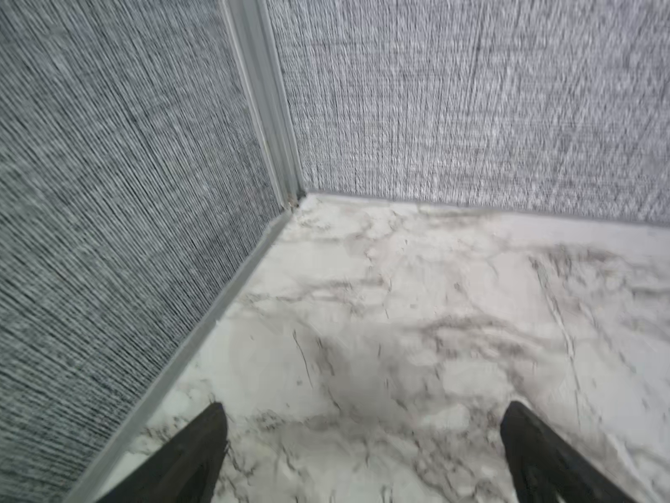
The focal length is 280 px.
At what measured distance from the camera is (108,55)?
0.27m

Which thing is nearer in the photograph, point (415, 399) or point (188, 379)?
point (415, 399)

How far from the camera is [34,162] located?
0.766 ft

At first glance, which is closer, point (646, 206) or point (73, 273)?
point (73, 273)

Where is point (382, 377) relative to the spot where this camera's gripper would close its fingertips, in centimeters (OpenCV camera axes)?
(3.6, 5.3, 15.6)

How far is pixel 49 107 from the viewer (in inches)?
9.37

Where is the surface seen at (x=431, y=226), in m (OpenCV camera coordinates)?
(0.139, -0.033, 0.386)

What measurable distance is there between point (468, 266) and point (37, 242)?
15.75 inches

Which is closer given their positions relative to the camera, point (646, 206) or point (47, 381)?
point (47, 381)

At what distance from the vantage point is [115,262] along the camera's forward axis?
0.29 m

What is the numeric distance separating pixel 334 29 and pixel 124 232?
33.1 cm

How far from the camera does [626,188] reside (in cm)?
34.6

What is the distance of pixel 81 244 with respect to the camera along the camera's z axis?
26.5 cm

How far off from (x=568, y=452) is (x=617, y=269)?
35.0 cm

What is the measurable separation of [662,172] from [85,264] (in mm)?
649

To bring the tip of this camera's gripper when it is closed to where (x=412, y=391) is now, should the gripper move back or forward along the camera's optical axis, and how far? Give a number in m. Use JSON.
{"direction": "forward", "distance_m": 0.143}

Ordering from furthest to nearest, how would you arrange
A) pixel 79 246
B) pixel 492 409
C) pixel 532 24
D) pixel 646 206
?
pixel 646 206
pixel 532 24
pixel 79 246
pixel 492 409

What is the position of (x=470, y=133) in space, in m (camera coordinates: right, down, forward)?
(0.192, -0.155, 0.383)

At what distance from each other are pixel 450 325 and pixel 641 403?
0.504 ft

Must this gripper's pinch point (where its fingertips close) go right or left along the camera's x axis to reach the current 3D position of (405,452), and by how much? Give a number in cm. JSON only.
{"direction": "right", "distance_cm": 4.6}

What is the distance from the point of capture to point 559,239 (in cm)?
33.4

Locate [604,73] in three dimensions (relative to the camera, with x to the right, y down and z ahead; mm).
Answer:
(309, -191, 298)

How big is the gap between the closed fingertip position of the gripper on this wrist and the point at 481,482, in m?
0.17

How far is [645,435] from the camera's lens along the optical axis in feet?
0.61

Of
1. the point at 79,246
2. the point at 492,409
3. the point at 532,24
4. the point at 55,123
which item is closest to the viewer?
the point at 492,409

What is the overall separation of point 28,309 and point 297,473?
0.24m

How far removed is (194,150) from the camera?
0.36 m
